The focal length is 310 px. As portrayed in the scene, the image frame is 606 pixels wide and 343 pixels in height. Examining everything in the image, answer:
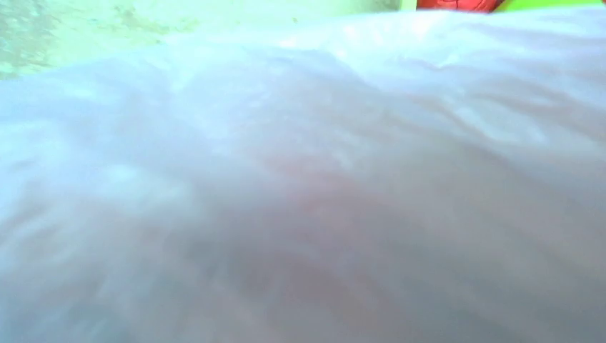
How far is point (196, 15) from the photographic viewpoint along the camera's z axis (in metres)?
0.263

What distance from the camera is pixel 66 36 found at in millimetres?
243

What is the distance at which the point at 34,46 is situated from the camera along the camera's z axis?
238mm

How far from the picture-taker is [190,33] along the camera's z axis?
25.6cm

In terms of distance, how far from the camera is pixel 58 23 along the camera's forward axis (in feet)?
0.810

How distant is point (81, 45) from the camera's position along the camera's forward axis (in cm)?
24.2

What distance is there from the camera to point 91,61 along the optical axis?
0.777 feet

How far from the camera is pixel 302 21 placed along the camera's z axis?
0.271 metres

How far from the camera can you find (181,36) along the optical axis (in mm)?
254
